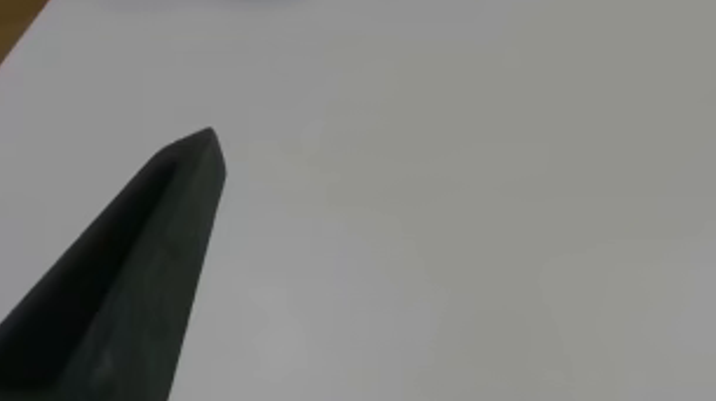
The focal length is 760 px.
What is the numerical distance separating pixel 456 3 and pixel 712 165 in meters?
0.179

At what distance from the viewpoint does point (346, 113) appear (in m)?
0.367

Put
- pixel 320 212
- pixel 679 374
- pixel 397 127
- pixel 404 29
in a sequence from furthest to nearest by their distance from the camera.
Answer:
pixel 404 29 > pixel 397 127 > pixel 320 212 > pixel 679 374

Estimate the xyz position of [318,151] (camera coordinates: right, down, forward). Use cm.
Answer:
(-1.7, -2.3, 35.0)

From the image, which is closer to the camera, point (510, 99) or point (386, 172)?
point (386, 172)

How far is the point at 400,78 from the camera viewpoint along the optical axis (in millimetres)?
383

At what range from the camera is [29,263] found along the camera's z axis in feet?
1.055

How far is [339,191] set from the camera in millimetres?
330

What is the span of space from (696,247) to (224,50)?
0.261 m

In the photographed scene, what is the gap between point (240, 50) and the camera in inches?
16.30

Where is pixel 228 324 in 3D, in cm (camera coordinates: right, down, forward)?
(-4.6, 4.5, 28.7)

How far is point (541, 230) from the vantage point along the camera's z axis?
30.0cm

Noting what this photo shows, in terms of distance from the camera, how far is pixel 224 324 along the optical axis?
0.943 ft

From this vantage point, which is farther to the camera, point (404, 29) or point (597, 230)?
point (404, 29)

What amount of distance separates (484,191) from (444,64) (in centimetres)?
9.5

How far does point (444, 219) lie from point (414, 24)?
0.150m

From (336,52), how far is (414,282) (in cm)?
16.1

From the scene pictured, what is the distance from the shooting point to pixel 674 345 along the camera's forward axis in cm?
25.5

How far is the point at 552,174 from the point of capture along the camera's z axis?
0.322 metres

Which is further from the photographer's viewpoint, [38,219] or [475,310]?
[38,219]

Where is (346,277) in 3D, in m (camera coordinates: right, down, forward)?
(-0.004, 0.030, 0.296)

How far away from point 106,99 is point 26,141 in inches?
1.65

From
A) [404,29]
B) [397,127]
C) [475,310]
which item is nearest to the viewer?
[475,310]
